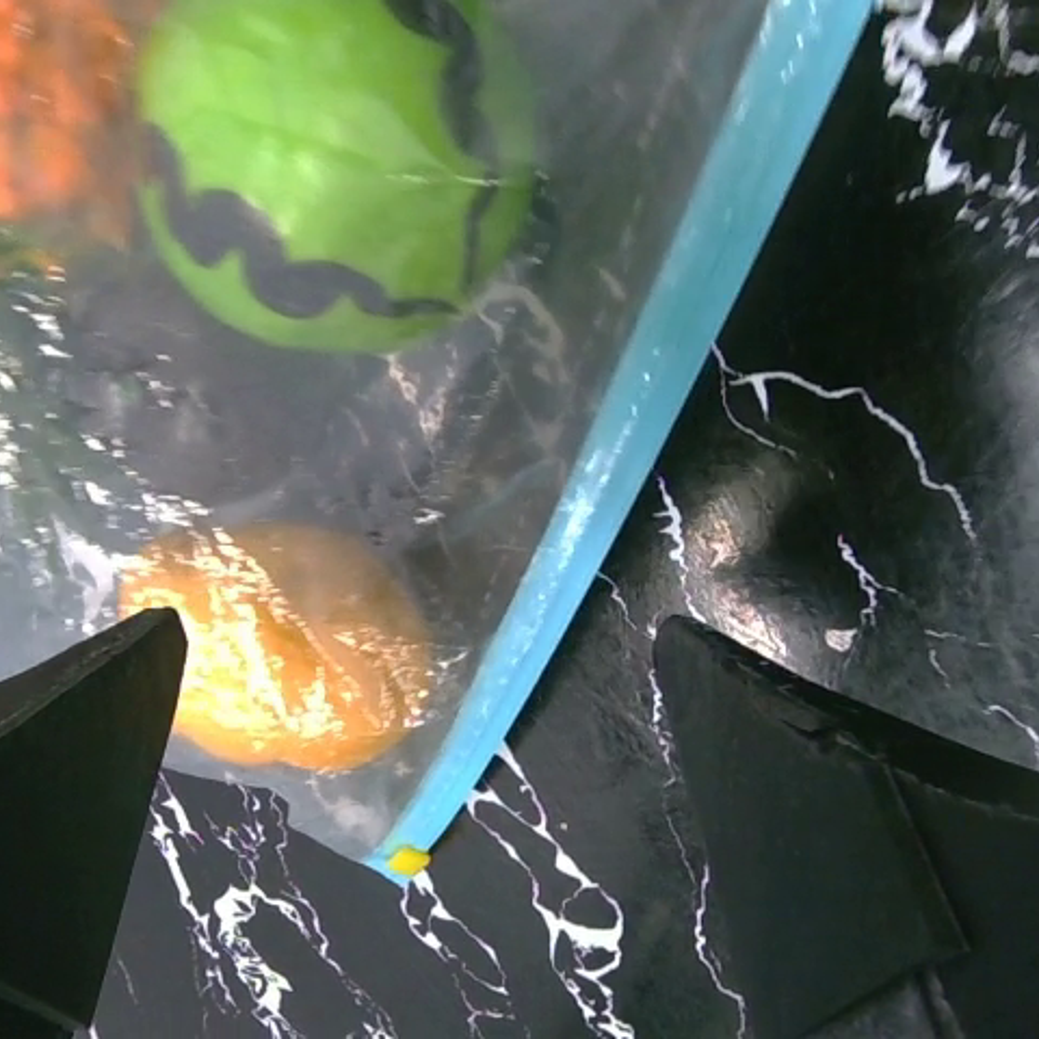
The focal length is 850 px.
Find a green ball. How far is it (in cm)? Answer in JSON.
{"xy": [338, 189], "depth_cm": 14.3}
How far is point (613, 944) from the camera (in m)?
0.233
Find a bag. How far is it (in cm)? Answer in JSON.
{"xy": [291, 323], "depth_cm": 16.3}
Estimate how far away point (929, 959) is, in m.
0.068
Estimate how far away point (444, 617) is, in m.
0.238
